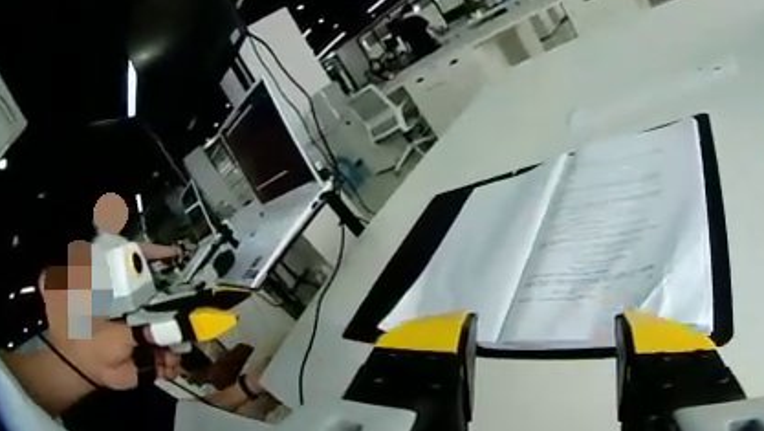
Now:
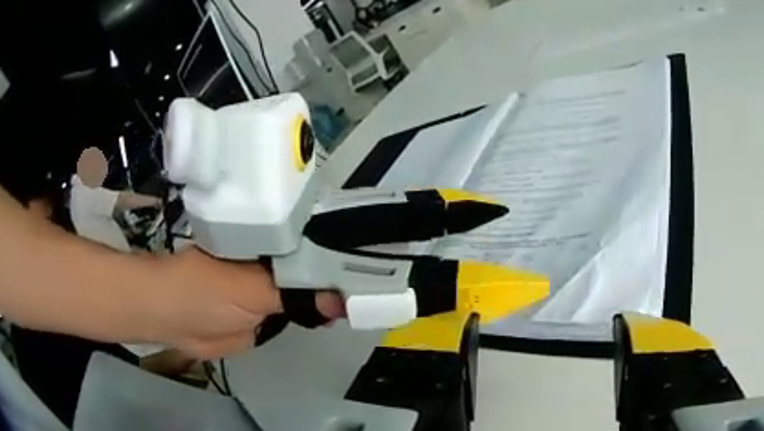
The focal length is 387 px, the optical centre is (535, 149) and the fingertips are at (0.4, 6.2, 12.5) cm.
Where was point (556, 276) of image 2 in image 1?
[631, 300]
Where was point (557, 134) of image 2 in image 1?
[612, 190]
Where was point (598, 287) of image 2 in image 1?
[666, 304]
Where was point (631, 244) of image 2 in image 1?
[686, 271]
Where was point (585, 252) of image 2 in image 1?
[652, 280]
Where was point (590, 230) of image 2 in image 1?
[653, 263]
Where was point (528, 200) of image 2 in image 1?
[598, 245]
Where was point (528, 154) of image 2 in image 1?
[590, 208]
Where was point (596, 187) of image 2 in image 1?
[652, 231]
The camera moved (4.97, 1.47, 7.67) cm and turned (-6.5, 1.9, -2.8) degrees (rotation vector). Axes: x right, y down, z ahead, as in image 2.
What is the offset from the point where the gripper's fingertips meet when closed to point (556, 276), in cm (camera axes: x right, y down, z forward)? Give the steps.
In image 1: (631, 300)
Lens distortion: too large to triangulate
Estimated depth ~ 21.7 cm
Right of the camera ~ 1.2 cm
Down from the camera ~ 7.4 cm
From the fingertips = (right, down, depth) - fingertips = (1.2, 7.4, 21.7) - (0.4, 6.2, 12.5) = (0.8, 1.2, 9.2) cm
Is that point where the fingertips would close? no
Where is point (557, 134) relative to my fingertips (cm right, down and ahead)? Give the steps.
In image 1: (612, 190)
Lens distortion: small
Without the rotation = (612, 190) rotated by (6.5, -1.9, 2.8) degrees = (597, 149)
Disparity in x = 597 - 557 = 40 px
Pixels from centre = 597 - 535 = 62 px
Depth = (focal length * move right - pixels from centre * move ahead) / disparity = (387 * 4.97 - 62 * 7.67) / 40 = (1923.39 - 475.54) / 40 = 1447.85 / 40 = 36.2 cm
Right of the camera = (x - centre x) * depth / focal length = (557 - 535) * 36.2 / 387 = 2.1 cm
Down from the camera = (y - centre y) * depth / focal length = (134 - 149) * 36.2 / 387 = -1.4 cm
From the fingertips = (right, down, depth) - fingertips = (2.1, -1.4, 36.2) - (0.4, 6.2, 12.5) = (1.7, -7.6, 23.7) cm
Is that point where the fingertips would close? no
